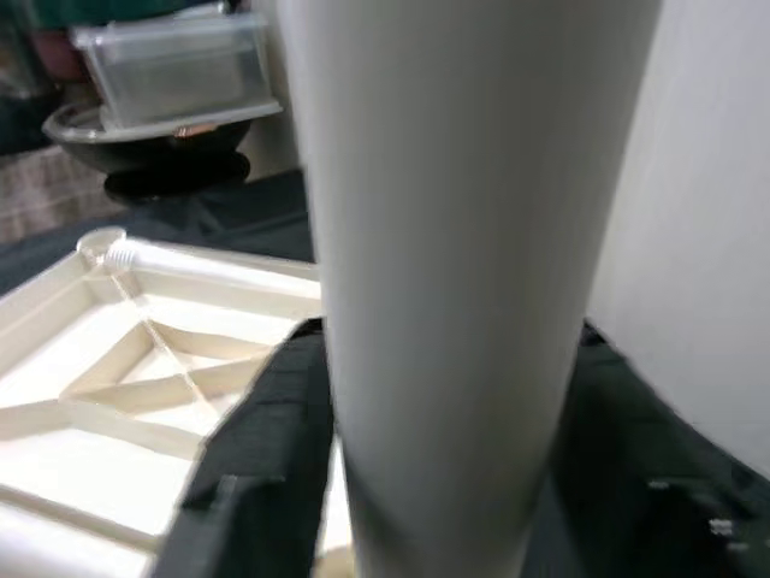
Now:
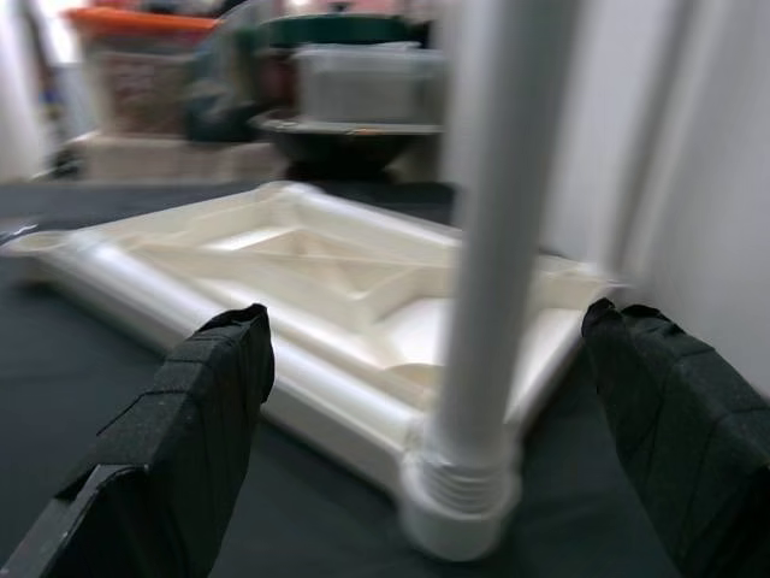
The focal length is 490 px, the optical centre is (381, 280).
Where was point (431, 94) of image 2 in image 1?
[261, 65]
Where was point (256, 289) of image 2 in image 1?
[106, 445]
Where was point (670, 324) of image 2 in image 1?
on the gripper
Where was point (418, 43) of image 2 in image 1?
[226, 6]
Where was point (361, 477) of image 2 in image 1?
out of view
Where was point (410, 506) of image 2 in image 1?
out of view
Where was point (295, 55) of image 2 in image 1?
[71, 41]
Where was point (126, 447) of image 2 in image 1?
on the gripper
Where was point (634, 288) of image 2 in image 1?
hidden
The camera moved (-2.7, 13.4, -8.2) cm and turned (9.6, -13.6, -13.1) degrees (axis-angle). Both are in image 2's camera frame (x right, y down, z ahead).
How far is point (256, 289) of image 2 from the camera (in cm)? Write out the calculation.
Match in image 1: (106, 445)
Lens distortion: small
Without the rotation = (106, 445) rotated by (-9.6, 13.6, 13.1) degrees = (195, 466)
Shift in y = 466 - 289 = 177 px
Pixels from centre = 466 - 280 = 186 px
Depth = (focal length * move down - pixels from centre * move ahead) / shift = (490 * 13.4 - 186 * (-8.2)) / 177 = (6566 - (-1525.2)) / 177 = 8091.2 / 177 = 45.7 cm
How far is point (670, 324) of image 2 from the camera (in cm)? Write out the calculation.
Match in image 1: it moves with the camera, so can't triangulate
Estimated depth: about 8.7 cm
